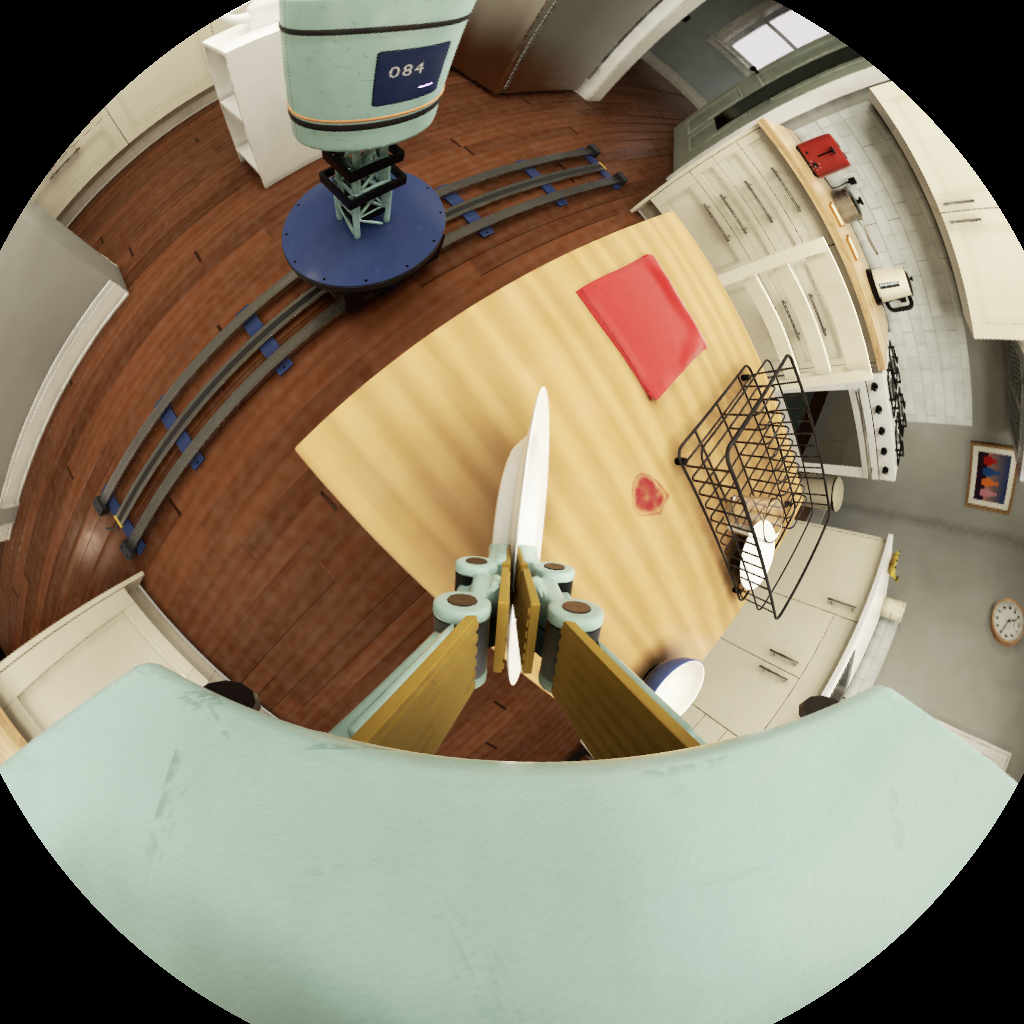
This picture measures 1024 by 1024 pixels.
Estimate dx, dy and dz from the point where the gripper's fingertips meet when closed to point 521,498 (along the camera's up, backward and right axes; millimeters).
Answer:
(46, 8, 5)

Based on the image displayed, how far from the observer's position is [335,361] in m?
0.956

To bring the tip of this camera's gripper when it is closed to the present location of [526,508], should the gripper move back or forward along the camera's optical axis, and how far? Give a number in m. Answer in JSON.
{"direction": "forward", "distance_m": 0.200}

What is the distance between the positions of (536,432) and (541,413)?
0.060 feet

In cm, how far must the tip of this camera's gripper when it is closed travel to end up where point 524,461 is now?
6.9

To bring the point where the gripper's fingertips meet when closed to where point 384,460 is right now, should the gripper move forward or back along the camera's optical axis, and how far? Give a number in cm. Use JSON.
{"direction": "forward", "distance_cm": 17.7}

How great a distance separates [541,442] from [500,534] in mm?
153

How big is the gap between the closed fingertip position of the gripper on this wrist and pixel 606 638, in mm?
396

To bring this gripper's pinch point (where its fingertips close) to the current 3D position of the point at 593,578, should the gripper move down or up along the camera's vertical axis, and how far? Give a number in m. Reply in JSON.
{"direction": "down", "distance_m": 0.059}

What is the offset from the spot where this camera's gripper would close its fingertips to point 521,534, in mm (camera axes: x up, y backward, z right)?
(14, -183, 10)

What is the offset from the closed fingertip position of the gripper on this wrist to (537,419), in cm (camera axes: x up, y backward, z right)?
(11.6, -8.4, 2.1)

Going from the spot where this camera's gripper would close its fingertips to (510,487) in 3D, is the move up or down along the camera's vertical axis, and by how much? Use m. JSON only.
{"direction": "up", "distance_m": 0.056}

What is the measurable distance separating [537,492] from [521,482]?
0.677 ft

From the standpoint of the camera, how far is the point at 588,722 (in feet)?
0.291

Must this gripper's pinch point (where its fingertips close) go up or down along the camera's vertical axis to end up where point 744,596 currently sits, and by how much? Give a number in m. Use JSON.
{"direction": "down", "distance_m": 0.146}

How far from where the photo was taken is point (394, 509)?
38.5 cm

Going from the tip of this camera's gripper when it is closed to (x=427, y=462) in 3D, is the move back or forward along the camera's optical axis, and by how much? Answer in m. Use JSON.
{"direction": "forward", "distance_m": 0.194}

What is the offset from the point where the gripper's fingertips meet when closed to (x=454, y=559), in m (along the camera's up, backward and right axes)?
(-0.019, -0.222, -0.070)

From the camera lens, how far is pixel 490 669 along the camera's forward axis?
1309 mm

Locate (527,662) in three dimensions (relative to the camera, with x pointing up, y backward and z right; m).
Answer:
(-0.060, -0.128, 0.006)
